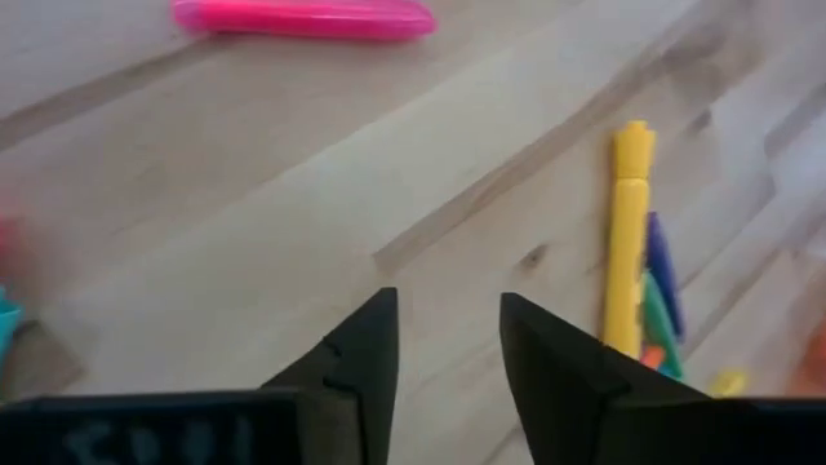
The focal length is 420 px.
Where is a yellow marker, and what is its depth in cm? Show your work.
Location: (635, 137)
Opposite edges: (610, 238), (644, 240)
Apparent size = sqrt((644 - 610)^2 + (240 - 238)^2) = 34 px
Actual size: about 1.7 cm
Distance = focal length * actual size / apparent size = 420 * 1.7 / 34 = 21.0 cm
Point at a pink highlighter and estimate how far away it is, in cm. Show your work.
Location: (374, 20)
Opposite edges: (177, 20), (435, 20)
Apparent size = 435 - 177 = 258 px
Actual size: about 8.8 cm
Distance = focal length * actual size / apparent size = 420 * 8.8 / 258 = 14.3 cm
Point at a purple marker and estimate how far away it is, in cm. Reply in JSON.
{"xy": [658, 256], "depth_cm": 22.5}
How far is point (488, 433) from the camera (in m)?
0.189
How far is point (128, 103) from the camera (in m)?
0.122
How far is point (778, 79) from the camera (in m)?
0.276
